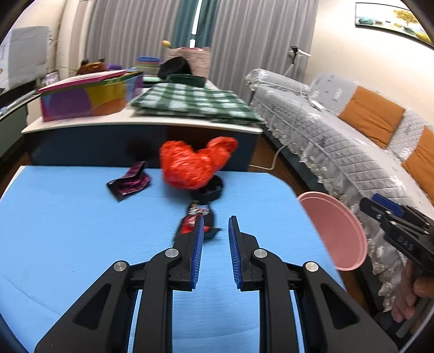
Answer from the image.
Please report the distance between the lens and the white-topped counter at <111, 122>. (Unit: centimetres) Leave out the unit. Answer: 25.5
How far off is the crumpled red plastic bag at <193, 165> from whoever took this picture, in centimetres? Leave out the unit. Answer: 24.7
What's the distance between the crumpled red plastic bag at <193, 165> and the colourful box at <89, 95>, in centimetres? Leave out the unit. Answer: 26.2
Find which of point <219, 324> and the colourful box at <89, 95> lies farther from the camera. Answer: colourful box at <89, 95>
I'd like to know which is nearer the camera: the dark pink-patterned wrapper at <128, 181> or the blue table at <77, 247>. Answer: blue table
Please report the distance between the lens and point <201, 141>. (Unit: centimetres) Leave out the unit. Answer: 31.3
